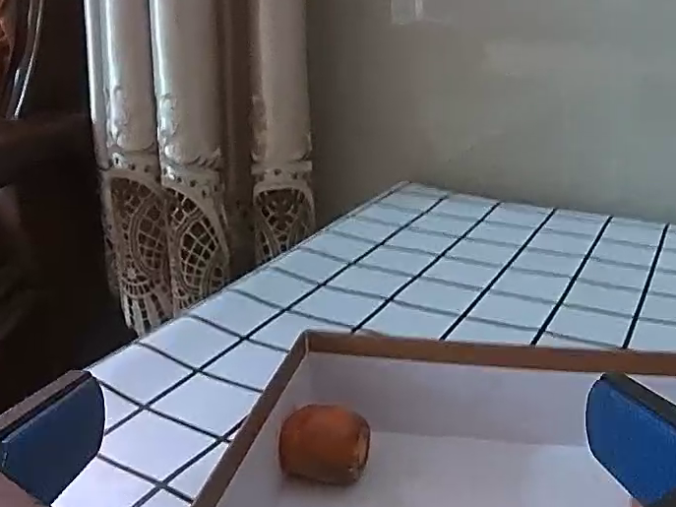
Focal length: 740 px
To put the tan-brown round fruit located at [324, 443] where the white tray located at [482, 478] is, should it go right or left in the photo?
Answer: right
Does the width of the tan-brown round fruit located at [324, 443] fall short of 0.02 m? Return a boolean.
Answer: false
